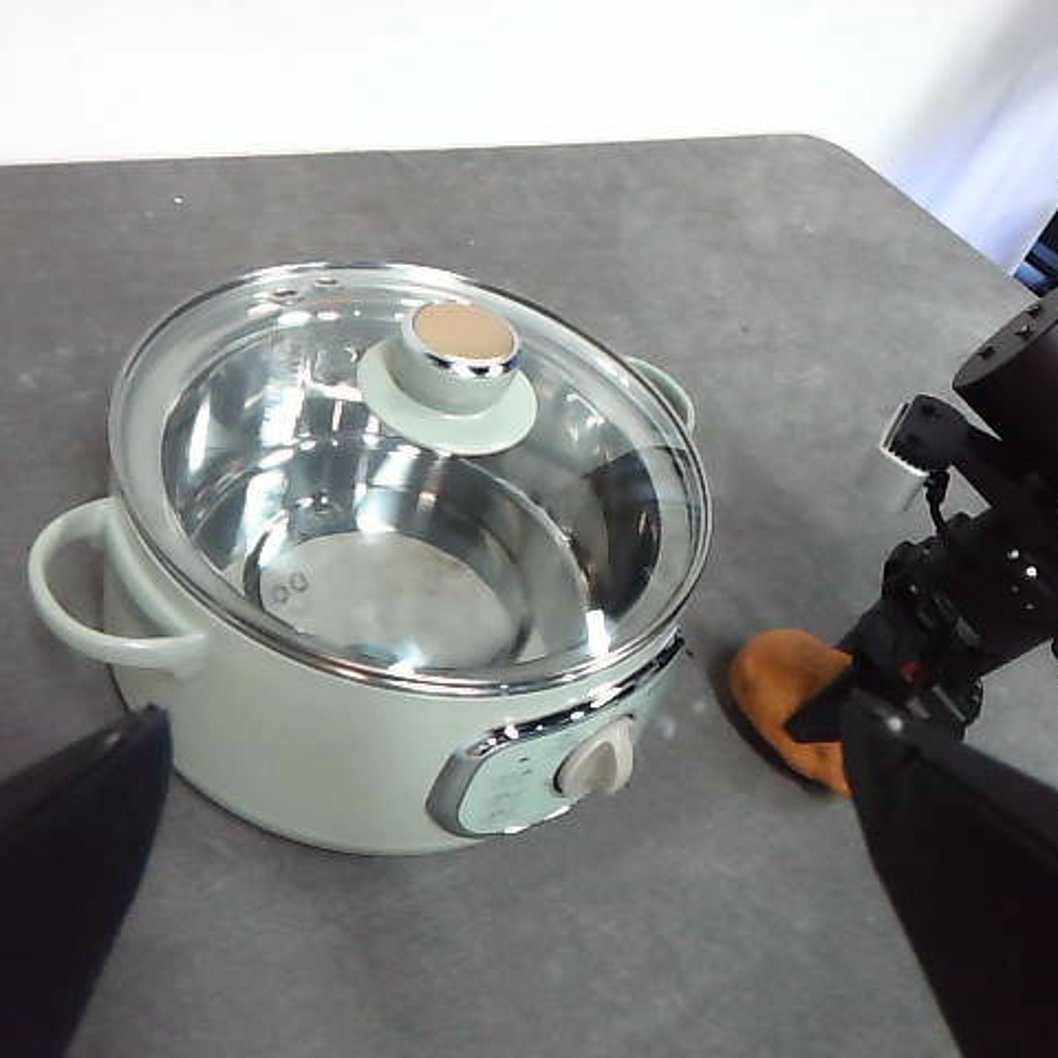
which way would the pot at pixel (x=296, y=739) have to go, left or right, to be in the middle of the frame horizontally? Right.
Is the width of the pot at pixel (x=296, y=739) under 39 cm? Yep.
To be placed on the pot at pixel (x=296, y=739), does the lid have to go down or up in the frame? Down.
